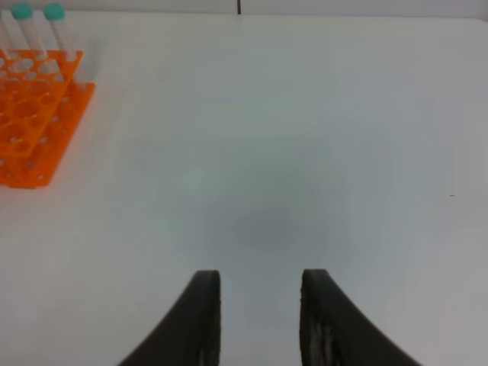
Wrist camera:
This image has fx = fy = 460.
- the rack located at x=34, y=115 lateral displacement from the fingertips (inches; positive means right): -7.8
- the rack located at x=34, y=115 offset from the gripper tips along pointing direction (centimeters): 33.1
